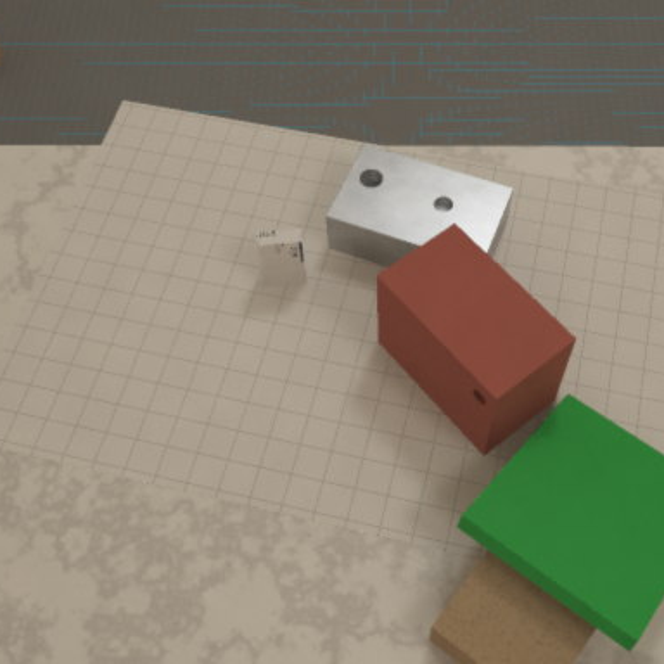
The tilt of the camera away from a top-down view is 30 deg.
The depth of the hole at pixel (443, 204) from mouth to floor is 1.0 centimetres.
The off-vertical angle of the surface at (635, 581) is 69 deg.
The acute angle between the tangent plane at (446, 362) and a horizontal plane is 89 deg.
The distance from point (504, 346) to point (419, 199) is 17.8 centimetres.
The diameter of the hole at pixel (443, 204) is 1.6 centimetres.
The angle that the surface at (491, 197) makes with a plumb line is 90 deg.
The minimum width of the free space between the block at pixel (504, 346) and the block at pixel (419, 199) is 0.5 centimetres.
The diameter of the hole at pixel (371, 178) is 2.0 centimetres.
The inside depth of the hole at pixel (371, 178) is 1.6 centimetres.
